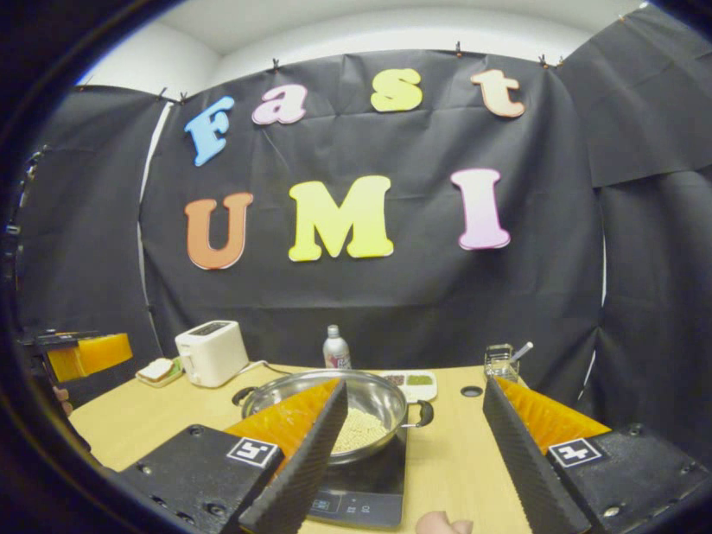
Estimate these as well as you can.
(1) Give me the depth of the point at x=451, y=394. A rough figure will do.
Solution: About 57 centimetres.
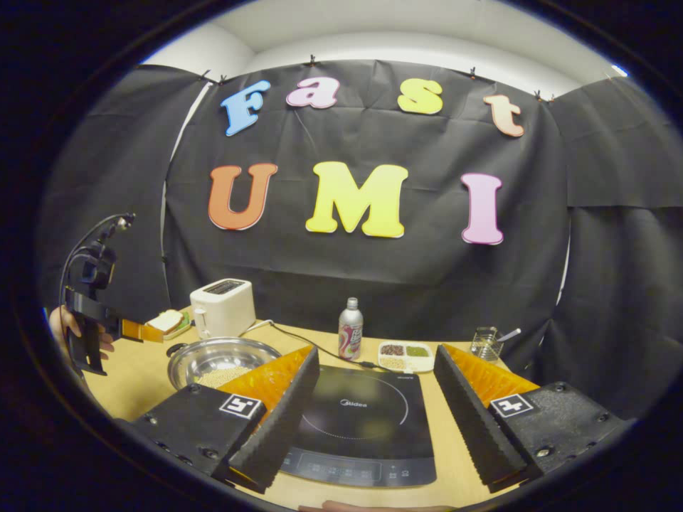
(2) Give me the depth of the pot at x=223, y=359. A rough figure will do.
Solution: About 47 centimetres.
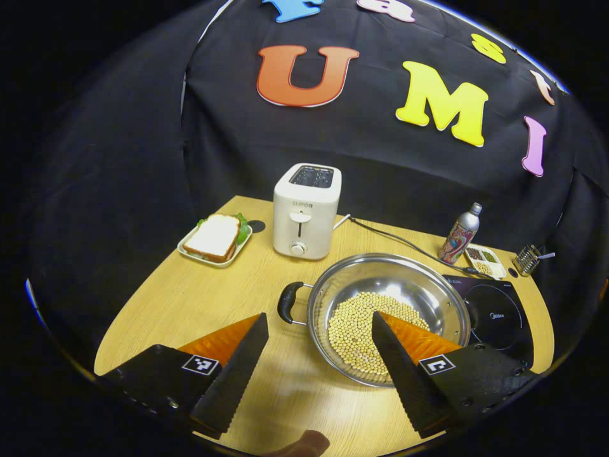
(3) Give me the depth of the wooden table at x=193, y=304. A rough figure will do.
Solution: About 29 centimetres.
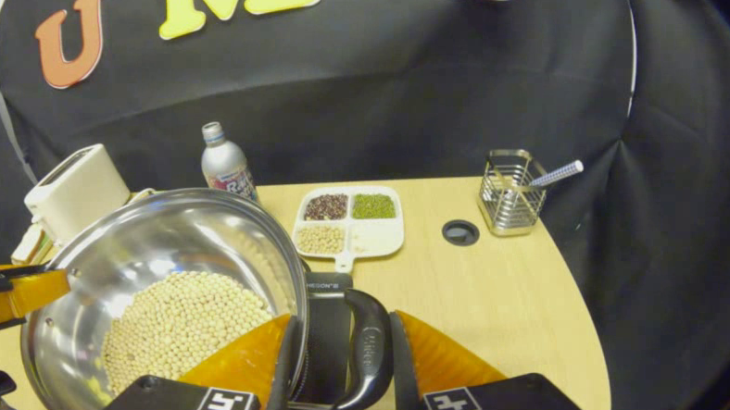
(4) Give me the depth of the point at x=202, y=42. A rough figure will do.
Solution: About 46 centimetres.
